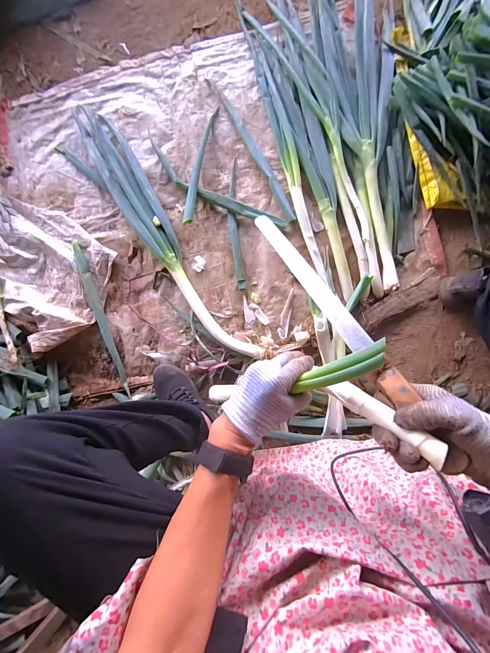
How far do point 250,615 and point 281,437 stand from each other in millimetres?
397

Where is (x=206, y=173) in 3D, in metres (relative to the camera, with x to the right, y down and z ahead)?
(-0.109, -0.435, 0.794)

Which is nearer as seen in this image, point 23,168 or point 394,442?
point 394,442

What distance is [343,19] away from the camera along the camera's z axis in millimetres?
819

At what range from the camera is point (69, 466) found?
284 millimetres

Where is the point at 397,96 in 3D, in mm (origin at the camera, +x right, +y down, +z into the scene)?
(384, -579, 704)

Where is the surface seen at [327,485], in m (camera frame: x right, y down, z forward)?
(0.128, 0.247, 0.433)

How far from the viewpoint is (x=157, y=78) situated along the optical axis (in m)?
0.84

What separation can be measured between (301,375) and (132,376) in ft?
1.83

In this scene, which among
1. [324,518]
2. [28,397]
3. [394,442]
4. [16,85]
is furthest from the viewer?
[16,85]

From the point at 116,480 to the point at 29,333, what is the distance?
0.62 metres

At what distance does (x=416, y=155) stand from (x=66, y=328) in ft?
3.26

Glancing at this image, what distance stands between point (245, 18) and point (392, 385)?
1141 millimetres

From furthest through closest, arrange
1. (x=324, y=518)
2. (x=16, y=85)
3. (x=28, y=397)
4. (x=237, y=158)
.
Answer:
1. (x=16, y=85)
2. (x=237, y=158)
3. (x=28, y=397)
4. (x=324, y=518)

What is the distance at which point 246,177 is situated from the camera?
2.555 ft

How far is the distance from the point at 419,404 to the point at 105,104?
111.7cm

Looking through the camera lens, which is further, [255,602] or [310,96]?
[310,96]

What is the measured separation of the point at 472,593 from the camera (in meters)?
0.27

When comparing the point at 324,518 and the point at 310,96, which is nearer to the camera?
the point at 324,518

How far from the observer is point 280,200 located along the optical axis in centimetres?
73.1

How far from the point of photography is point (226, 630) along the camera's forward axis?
26.7cm

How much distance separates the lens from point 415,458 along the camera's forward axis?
0.26 meters

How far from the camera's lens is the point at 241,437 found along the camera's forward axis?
30.9cm
